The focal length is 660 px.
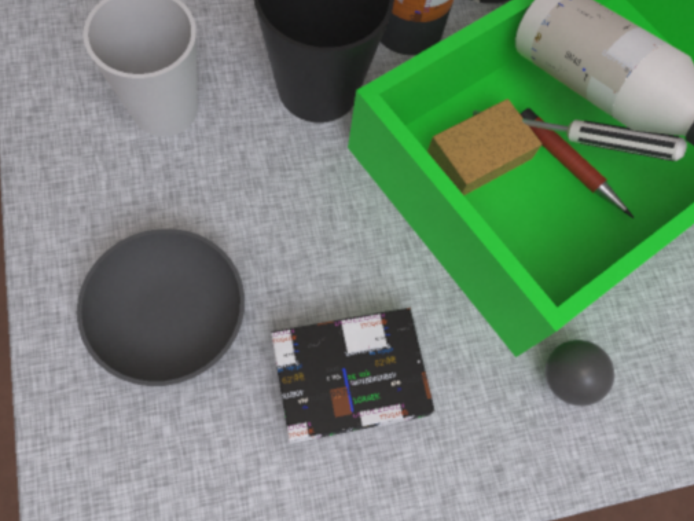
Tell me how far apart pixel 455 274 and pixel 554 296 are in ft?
0.25

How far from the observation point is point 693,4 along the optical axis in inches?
20.67

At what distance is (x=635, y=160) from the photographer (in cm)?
51.9

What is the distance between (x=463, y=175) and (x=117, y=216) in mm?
250

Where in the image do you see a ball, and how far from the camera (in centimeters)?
(579, 373), 41.5 centimeters

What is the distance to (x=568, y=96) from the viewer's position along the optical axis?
1.756ft

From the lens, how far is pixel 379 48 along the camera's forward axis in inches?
21.28

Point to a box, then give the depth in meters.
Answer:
[351,374], 0.419 meters

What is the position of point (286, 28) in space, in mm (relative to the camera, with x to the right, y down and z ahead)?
(-45, -172, 491)

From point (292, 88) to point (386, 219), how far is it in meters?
0.12

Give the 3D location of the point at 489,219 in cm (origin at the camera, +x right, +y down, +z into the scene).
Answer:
(10.7, -3.1, 49.1)

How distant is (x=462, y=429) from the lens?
0.44 m

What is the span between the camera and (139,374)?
0.42 m

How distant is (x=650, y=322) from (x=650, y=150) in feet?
0.41

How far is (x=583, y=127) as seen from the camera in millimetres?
464

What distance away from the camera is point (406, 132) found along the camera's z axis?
42.8cm

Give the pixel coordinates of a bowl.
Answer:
(160, 307)

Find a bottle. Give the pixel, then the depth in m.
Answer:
(620,68), 0.422 m
